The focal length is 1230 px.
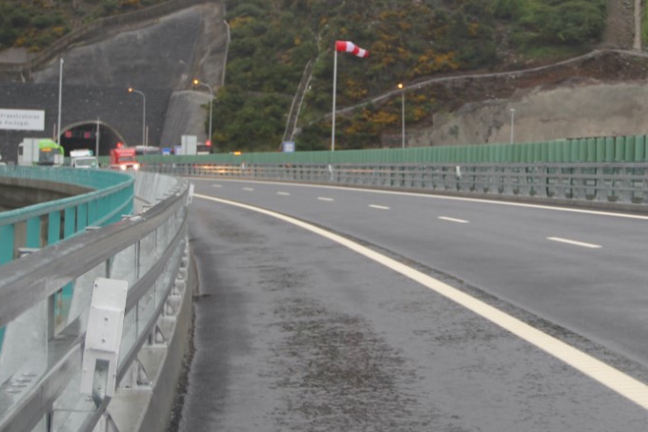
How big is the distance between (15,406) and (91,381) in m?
1.44

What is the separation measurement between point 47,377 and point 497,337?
265 inches

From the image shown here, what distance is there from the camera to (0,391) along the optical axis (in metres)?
3.36

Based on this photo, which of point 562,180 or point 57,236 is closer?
point 57,236

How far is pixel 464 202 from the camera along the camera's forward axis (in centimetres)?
3485

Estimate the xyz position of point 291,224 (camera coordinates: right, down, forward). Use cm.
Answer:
(-70, 18, 2613)

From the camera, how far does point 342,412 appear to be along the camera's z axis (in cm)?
739

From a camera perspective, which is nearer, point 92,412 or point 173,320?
point 92,412

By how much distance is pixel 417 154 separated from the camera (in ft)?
183

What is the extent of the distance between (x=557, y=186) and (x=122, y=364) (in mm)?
31810

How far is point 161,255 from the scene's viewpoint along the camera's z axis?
8522 mm

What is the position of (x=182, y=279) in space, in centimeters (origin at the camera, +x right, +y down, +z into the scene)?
(-128, 58, 1119)

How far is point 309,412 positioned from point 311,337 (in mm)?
2938

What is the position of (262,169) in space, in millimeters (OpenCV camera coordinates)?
(-3927, -2990, 78378)

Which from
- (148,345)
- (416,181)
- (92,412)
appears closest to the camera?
(92,412)

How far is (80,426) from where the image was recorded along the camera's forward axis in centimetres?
437

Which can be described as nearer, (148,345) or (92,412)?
(92,412)

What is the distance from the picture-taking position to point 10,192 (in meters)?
67.1

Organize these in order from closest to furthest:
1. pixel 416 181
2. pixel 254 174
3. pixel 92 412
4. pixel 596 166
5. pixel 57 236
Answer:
pixel 92 412 → pixel 57 236 → pixel 596 166 → pixel 416 181 → pixel 254 174

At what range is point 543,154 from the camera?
4061 centimetres

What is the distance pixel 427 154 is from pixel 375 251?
36269 millimetres

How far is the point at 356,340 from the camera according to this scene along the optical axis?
10.1 meters

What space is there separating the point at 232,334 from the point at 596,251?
8613 mm
